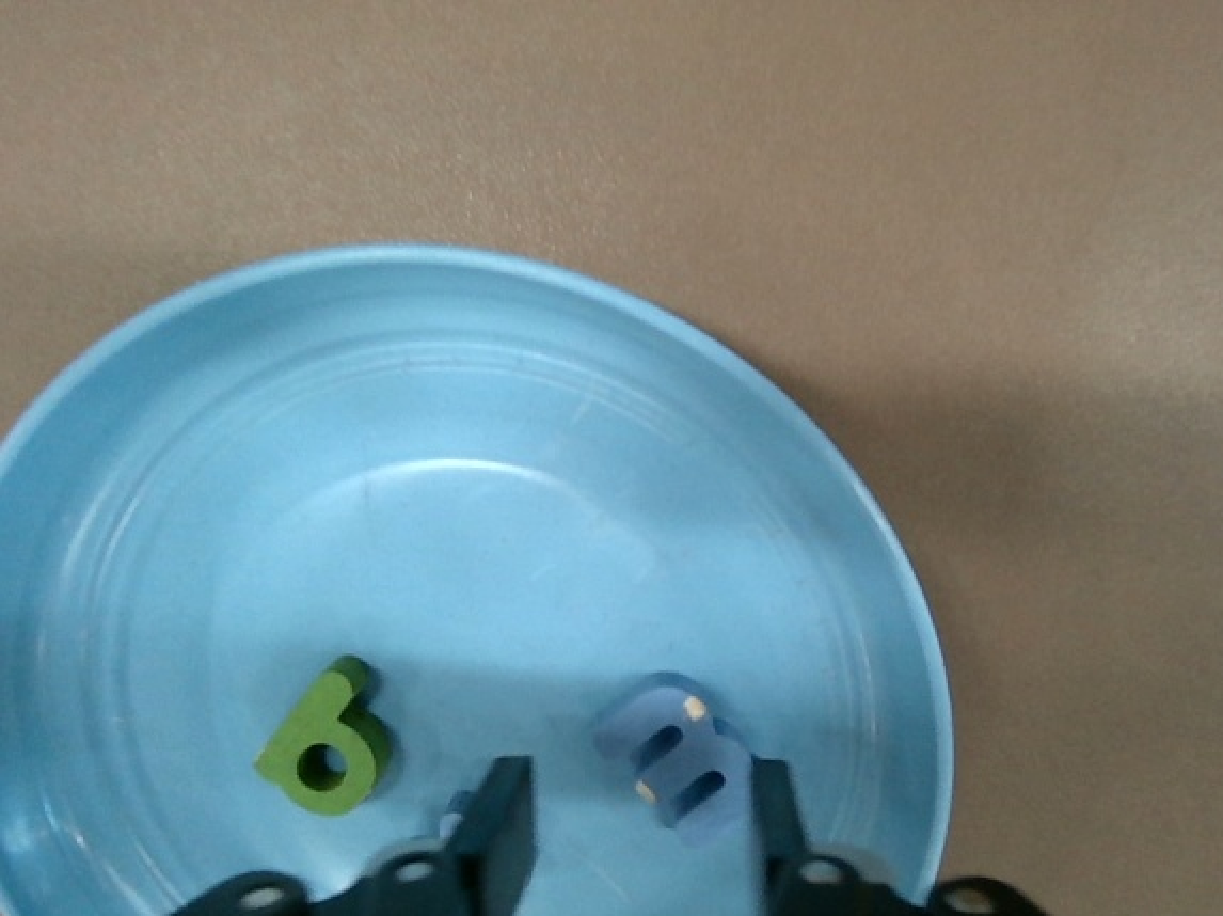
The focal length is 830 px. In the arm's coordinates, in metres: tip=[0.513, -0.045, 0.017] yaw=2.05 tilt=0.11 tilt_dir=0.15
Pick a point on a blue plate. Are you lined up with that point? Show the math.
Blue plate: at (462, 468)
Where the gripper would land: (643, 804)
Gap right in the image ≈ -0.035 m
Gap up in the image ≈ 0.072 m
Image right, in the arm's axes = (cos(yaw), sin(yaw)) = (cos(2.05), sin(2.05)) = (-0.461, 0.887)
Image up, in the arm's axes = (-sin(yaw), cos(yaw)) = (-0.887, -0.461)
Move = gap right × image right + gap up × image up = -0.035 × (-0.461, 0.887) + 0.072 × (-0.887, -0.461) = (-0.048, -0.064) m
New position = tip + move = (0.513, -0.045) + (-0.048, -0.064) = (0.465, -0.109) m
Length of the move = √((-0.048)² + (-0.064)²) = 0.080 m
Lined up (within 0.02 m)? 0.080 ≥ 0.02, so no
